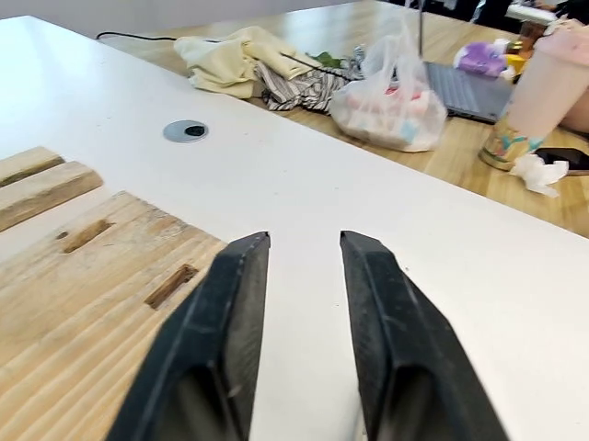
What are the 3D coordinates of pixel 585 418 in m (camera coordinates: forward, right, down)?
(0.189, 0.201, 0.134)

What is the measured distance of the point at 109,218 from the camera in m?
0.249

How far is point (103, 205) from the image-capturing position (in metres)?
0.264

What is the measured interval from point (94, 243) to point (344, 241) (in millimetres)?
227

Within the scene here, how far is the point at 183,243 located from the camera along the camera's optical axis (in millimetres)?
233

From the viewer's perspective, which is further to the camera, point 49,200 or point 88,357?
point 49,200

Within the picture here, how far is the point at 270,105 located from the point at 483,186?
363mm

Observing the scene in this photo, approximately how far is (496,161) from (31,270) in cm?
56.1

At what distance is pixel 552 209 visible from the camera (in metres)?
0.383

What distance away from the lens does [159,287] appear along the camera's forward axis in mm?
201

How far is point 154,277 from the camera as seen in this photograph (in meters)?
0.206

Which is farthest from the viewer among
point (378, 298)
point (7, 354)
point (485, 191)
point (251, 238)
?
point (485, 191)

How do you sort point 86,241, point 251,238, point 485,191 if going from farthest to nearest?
point 485,191 > point 86,241 > point 251,238

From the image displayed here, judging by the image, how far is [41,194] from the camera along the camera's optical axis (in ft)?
0.851

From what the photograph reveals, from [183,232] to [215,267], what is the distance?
7.60 inches

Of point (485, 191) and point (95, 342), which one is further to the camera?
point (485, 191)

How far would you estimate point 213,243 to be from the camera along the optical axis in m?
0.239

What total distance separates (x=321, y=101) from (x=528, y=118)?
309mm

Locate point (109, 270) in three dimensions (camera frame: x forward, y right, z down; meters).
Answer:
(0.206, -0.141, 0.030)

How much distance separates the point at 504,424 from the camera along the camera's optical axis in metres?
0.183

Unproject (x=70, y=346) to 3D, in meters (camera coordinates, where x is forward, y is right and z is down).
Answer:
(0.167, -0.138, 0.070)

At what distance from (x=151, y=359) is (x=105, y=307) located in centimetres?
16.7
